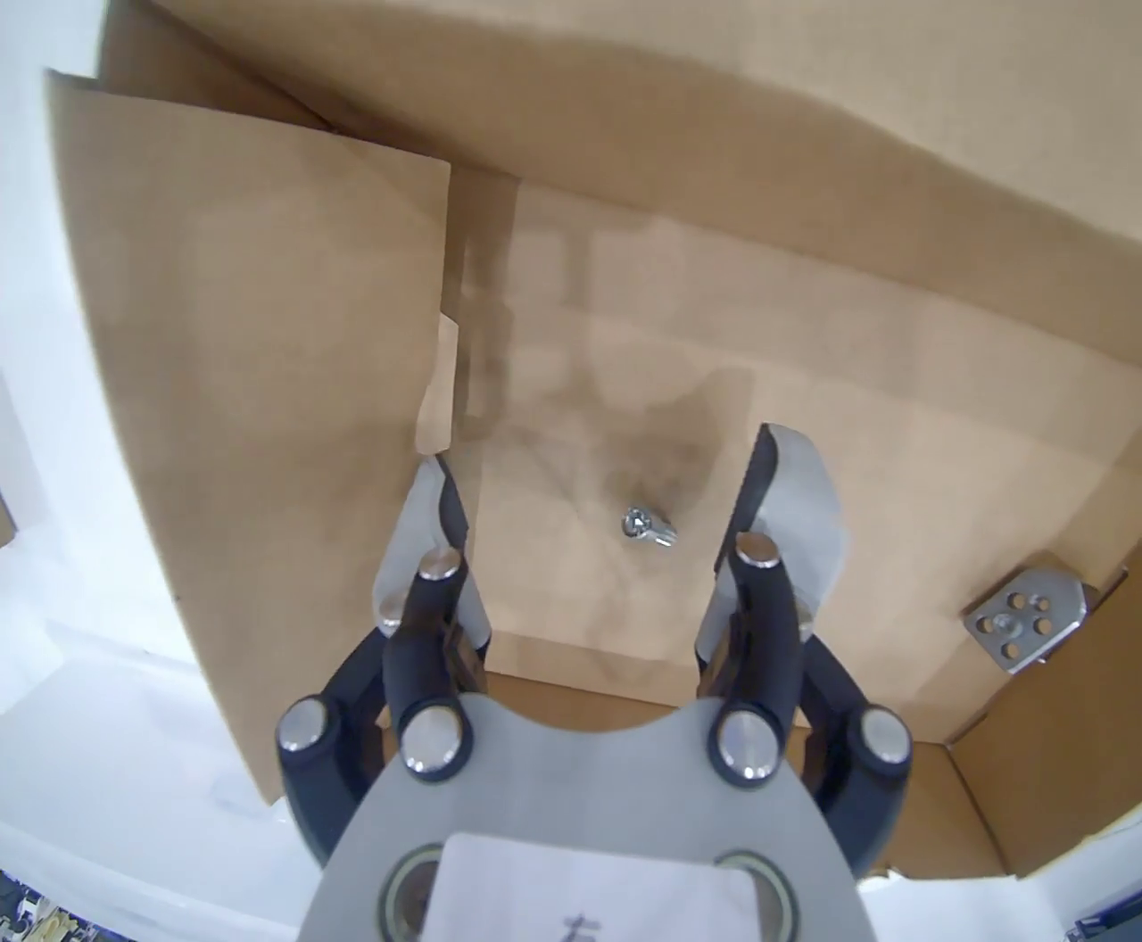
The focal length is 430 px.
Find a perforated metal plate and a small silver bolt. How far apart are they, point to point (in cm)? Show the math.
Perforated metal plate: at (1026, 619), depth: about 15.1 cm
Small silver bolt: at (649, 524), depth: about 15.0 cm
Offset in the image plane: about 14.5 cm
Depth offset = 15.1 - 15.0 = 0.1 cm
Total distance = sqrt(offset in the image plane^2 + depth offset^2) = sqrt(14.5^2 + 0.1^2) = 14.5 cm
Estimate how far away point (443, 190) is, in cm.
8.6
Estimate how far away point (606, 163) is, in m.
0.081
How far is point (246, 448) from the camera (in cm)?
8.0
